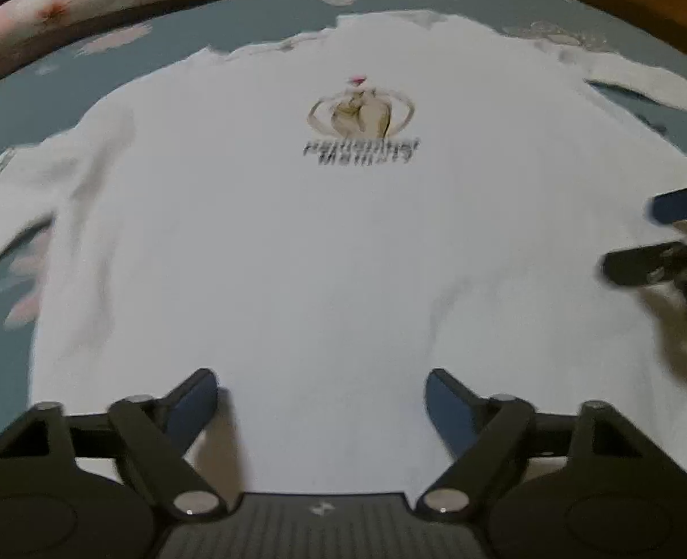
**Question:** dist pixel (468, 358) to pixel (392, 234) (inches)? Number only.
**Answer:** 3.0

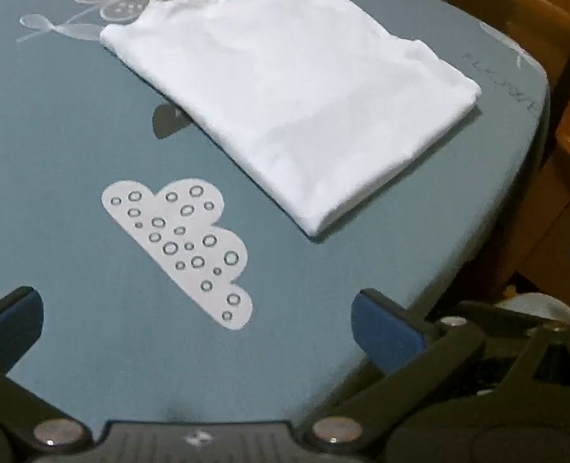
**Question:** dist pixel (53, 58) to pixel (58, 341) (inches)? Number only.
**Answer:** 11.6

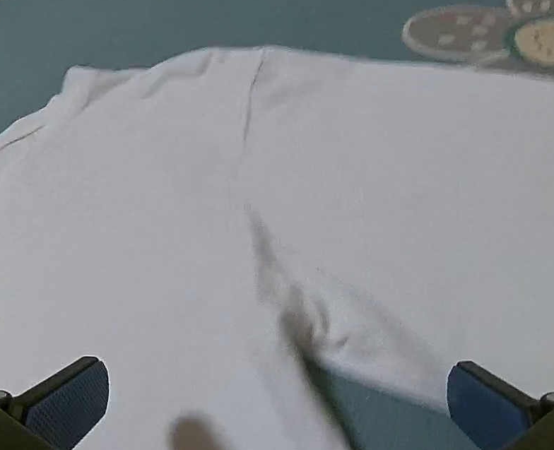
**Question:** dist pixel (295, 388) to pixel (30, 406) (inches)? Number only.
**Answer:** 3.5

